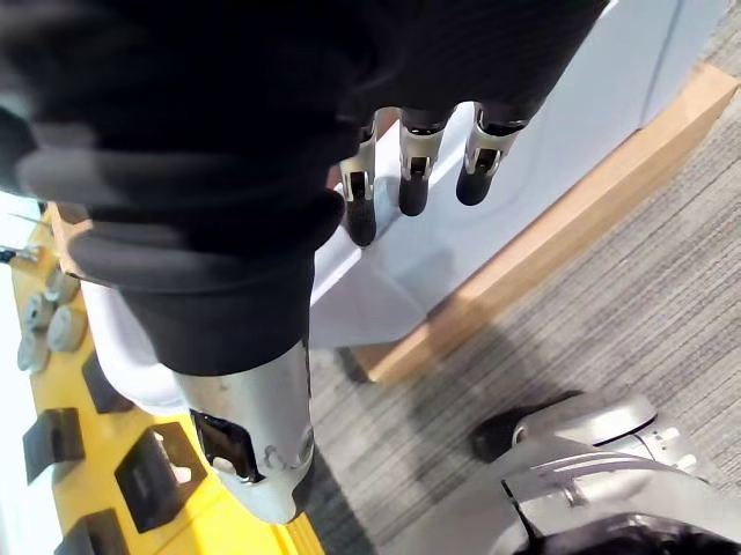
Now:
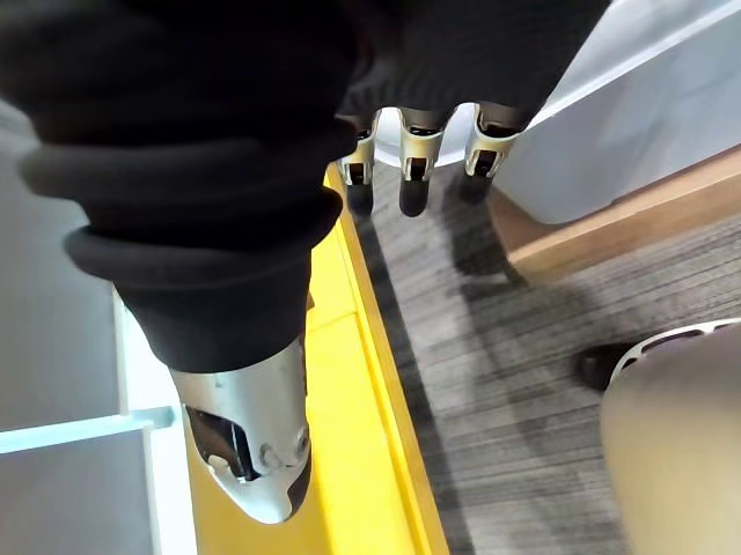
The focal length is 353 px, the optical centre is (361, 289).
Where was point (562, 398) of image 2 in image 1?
[473, 483]
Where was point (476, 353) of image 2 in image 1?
[390, 460]
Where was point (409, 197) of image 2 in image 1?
on the gripper
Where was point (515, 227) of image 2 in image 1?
[367, 350]
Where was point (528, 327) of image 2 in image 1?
[425, 421]
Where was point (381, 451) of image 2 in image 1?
out of view
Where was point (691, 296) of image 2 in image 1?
[533, 357]
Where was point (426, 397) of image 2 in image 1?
[359, 524]
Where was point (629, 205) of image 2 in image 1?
[442, 313]
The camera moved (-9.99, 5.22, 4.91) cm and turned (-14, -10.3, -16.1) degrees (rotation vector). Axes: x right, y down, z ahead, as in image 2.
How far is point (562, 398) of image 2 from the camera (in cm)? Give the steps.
In image 1: (473, 483)
Lens distortion: small
Without the rotation = (473, 483) rotated by (14, 10.3, 16.1) degrees = (485, 421)
Parallax in x = 485 - 562 = -77 px
Pixels from centre = 485 - 361 = 124 px
Depth = (focal length × move right - pixels from centre × move ahead) / parallax = (353 × (-9.99) - 124 × 4.91) / (-77) = (-3526.47 - 608.84) / (-77) = -4135.31 / (-77) = 53.7 cm
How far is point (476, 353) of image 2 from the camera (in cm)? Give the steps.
In image 1: (390, 460)
Lens distortion: small
Without the rotation = (390, 460) rotated by (14, 10.3, 16.1) degrees = (415, 376)
Parallax in x = 415 - 476 = -61 px
Pixels from centre = 415 - 361 = 54 px
Depth = (focal length × move right - pixels from centre × move ahead) / parallax = (353 × (-9.99) - 54 × 4.91) / (-61) = (-3526.47 - 265.14) / (-61) = -3791.61 / (-61) = 62.2 cm
